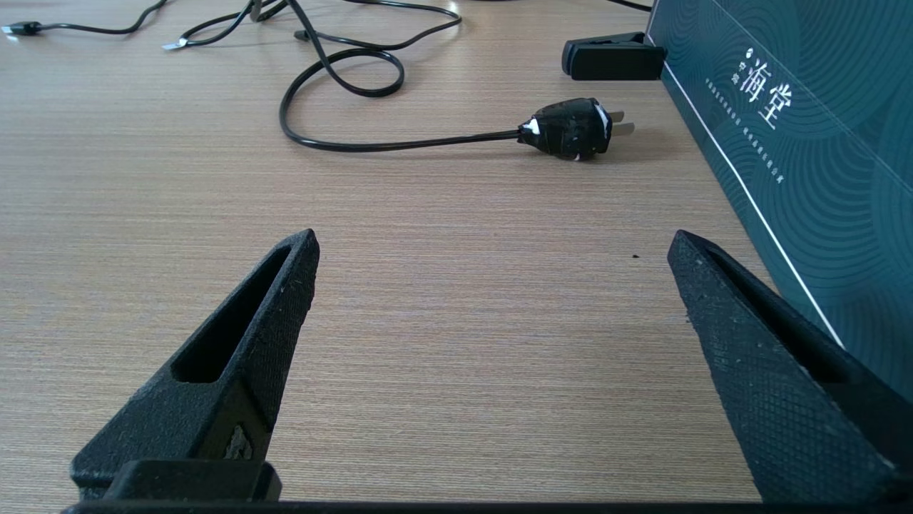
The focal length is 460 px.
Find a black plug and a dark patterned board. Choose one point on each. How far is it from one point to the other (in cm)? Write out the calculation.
Black plug: at (568, 130), depth ≈ 22.3 cm
Dark patterned board: at (787, 73), depth ≈ 17.1 cm
Gap in the image plane ≈ 7.2 cm
Depth gap = 22.3 - 17.1 = 5.2 cm
Total distance = √(gap in the image plane² + depth gap²) = √(7.2² + 5.2²) = 8.9 cm
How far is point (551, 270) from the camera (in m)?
0.186
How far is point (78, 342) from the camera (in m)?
0.172
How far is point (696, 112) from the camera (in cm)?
24.3
